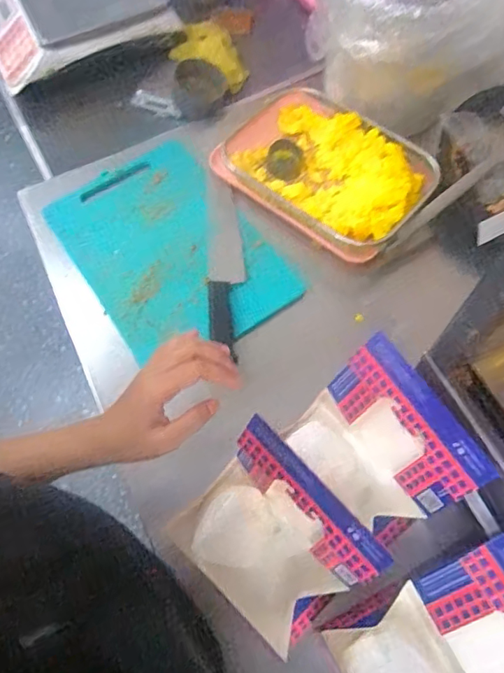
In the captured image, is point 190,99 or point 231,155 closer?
point 231,155

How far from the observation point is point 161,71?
0.915 meters

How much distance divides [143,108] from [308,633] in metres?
0.825

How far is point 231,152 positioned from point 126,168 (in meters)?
0.172

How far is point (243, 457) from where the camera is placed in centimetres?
58.2

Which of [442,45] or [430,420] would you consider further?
[442,45]

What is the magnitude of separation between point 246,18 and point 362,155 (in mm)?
448

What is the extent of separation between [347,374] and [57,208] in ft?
1.692

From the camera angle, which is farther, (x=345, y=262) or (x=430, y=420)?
(x=345, y=262)

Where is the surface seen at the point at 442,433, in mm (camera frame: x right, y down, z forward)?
(187, 95, 520)

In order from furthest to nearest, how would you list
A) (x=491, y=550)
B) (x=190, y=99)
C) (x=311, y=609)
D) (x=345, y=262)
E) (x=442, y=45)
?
1. (x=190, y=99)
2. (x=345, y=262)
3. (x=442, y=45)
4. (x=311, y=609)
5. (x=491, y=550)

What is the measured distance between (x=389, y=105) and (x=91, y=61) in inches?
20.08

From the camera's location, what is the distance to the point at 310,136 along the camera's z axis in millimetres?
834

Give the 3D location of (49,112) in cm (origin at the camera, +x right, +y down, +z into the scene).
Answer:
(-36.0, -39.9, 91.3)

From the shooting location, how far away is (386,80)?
30.66 inches

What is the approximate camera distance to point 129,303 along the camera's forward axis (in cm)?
71.7

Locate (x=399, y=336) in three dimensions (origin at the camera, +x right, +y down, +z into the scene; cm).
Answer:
(19.5, 0.0, 69.6)

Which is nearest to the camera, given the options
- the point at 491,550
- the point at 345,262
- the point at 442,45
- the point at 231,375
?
the point at 231,375

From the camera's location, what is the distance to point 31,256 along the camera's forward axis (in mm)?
1694

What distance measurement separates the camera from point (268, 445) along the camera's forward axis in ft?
1.661

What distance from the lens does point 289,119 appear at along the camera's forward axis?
0.826 metres

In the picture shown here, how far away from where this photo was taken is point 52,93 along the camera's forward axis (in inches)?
35.69

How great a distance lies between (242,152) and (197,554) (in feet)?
1.881
